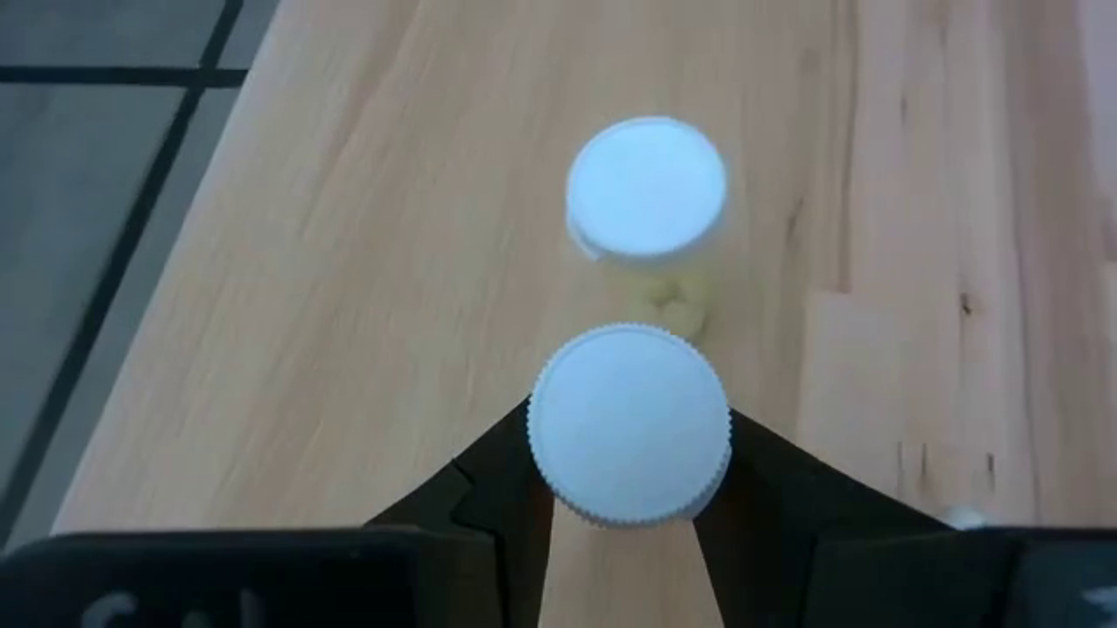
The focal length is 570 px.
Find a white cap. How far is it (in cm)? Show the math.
Pixel: (646, 194)
Endpoints: (568, 188), (726, 188)
Apparent size = 726 - 568 = 158 px
Real size ~ 2.6 cm
Depth = focal length * real size / apparent size = 570 * 2.6 / 158 = 9.4 cm
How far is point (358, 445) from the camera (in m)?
0.152
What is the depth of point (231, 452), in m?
0.158
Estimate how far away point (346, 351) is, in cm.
16.2
